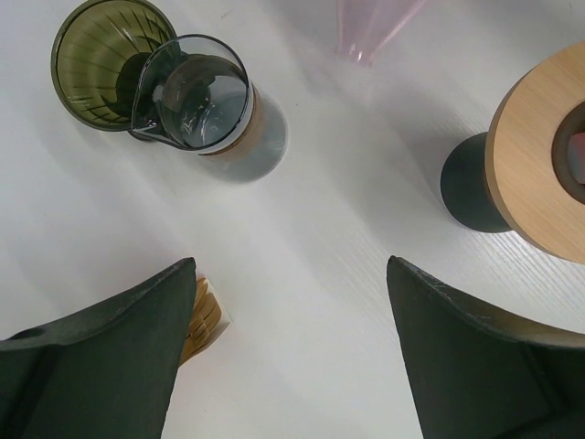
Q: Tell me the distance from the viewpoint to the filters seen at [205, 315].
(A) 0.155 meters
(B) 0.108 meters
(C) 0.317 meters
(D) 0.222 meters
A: (C)
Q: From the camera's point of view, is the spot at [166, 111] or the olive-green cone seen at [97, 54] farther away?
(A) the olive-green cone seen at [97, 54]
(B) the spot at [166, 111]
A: (A)
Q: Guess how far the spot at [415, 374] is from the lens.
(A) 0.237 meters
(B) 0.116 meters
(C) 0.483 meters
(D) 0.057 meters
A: (B)
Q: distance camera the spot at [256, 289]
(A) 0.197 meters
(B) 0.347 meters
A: (B)
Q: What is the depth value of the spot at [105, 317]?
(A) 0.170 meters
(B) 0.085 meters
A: (B)
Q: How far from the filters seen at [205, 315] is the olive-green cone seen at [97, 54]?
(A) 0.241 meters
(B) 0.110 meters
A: (A)
